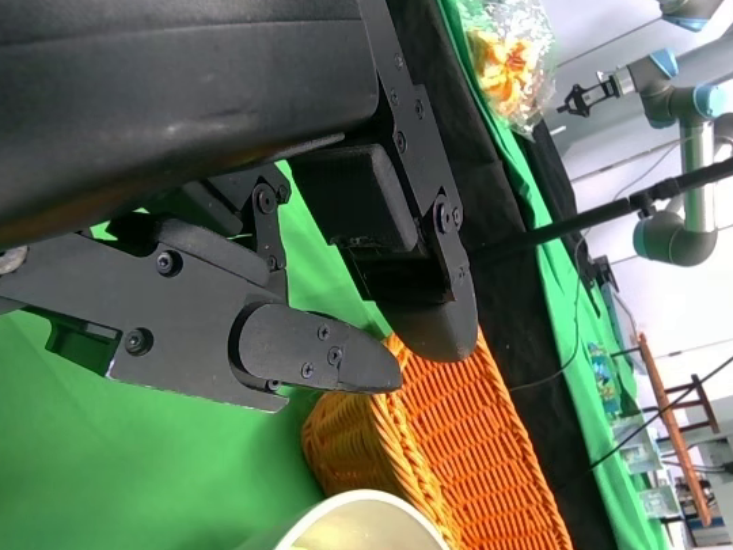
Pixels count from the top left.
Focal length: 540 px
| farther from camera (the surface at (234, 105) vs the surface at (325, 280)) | The surface at (325, 280). |
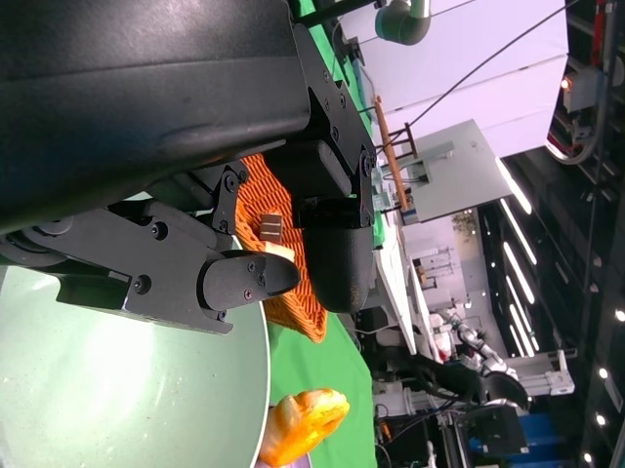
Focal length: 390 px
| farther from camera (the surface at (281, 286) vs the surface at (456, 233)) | The surface at (456, 233). |
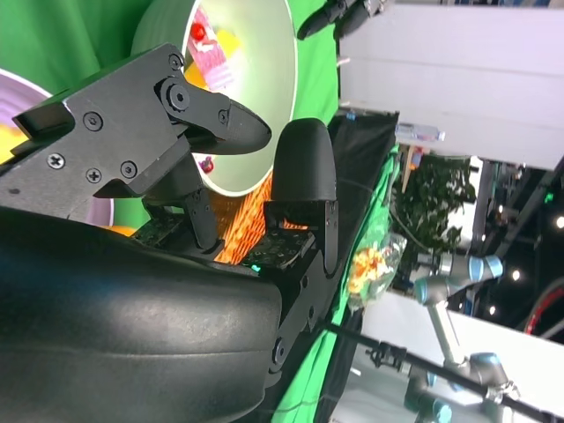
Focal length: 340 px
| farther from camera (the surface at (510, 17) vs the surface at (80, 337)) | The surface at (510, 17). |
